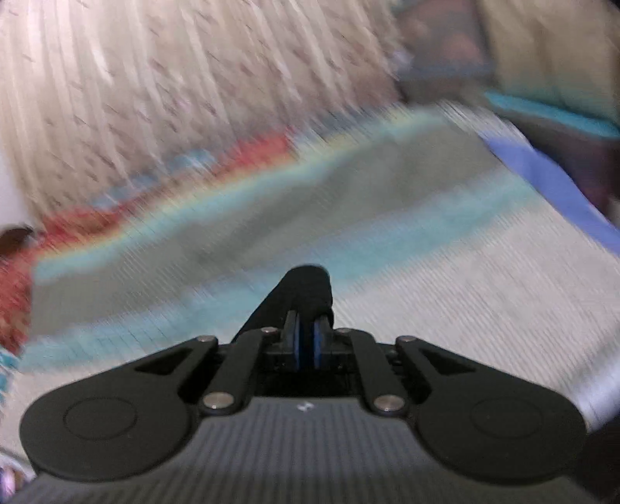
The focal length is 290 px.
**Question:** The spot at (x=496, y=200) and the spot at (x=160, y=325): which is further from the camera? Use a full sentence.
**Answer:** Depth comparison of the spot at (x=496, y=200) and the spot at (x=160, y=325): the farther is the spot at (x=160, y=325).

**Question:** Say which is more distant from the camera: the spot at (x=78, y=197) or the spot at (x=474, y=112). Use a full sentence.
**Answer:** Comparing how far the spot at (x=78, y=197) and the spot at (x=474, y=112) are from the camera, the farther is the spot at (x=78, y=197).

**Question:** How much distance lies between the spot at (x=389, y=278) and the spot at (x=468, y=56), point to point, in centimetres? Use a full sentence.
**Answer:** distance from the spot at (x=389, y=278) to the spot at (x=468, y=56) is roughly 69.5 cm

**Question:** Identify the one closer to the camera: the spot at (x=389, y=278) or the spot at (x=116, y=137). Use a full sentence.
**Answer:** Looking at the spot at (x=389, y=278) and the spot at (x=116, y=137), what sits nearer the lens is the spot at (x=389, y=278).

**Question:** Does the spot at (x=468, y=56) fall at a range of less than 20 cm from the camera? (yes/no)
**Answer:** no

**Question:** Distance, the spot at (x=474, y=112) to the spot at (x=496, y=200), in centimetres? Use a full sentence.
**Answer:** In the real scene, the spot at (x=474, y=112) and the spot at (x=496, y=200) are separated by 31.9 cm, point to point.

